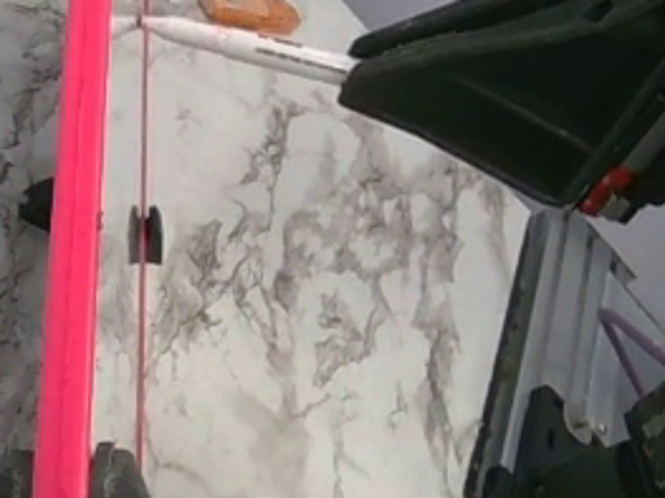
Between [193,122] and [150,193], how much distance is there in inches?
2.82

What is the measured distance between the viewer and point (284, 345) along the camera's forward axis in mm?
573

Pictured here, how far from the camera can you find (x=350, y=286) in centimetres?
64.6

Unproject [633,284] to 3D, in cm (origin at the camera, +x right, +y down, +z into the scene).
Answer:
(23.8, 3.1, 95.2)

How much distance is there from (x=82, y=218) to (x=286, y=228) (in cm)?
50.2

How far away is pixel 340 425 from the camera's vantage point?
57.6 cm

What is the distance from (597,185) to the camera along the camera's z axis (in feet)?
1.220

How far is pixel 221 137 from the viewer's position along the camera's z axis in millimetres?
621

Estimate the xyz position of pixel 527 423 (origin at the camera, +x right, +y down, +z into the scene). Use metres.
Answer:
(0.116, 0.109, 0.704)

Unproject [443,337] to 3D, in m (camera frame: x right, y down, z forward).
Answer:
(0.065, 0.055, 0.696)

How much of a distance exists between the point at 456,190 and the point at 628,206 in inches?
17.03

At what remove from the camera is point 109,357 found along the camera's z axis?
477 mm

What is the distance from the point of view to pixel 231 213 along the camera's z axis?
0.596 meters

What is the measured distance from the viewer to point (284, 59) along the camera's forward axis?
27.39 inches

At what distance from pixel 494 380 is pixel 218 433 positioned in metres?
0.260

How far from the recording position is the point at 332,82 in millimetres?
737

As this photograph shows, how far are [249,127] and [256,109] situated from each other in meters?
0.019
